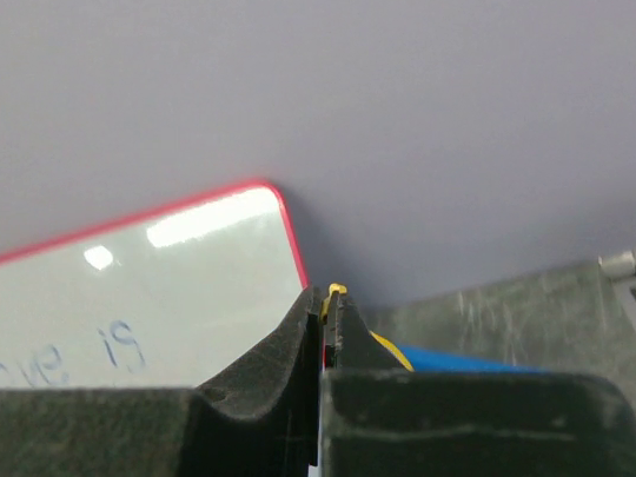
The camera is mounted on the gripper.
estimated depth of the surface at column 554, row 457: 3.0 cm
estimated depth of the surface at column 54, row 61: 35.8 cm
estimated depth of the surface at column 83, row 254: 48.5 cm
estimated depth of the surface at column 434, row 84: 38.6 cm
estimated depth of the surface at column 254, row 331: 46.5 cm
estimated depth of the surface at column 181, row 87: 37.8 cm
line length the surface at column 254, row 331 to the surface at column 83, row 254: 17.6 cm
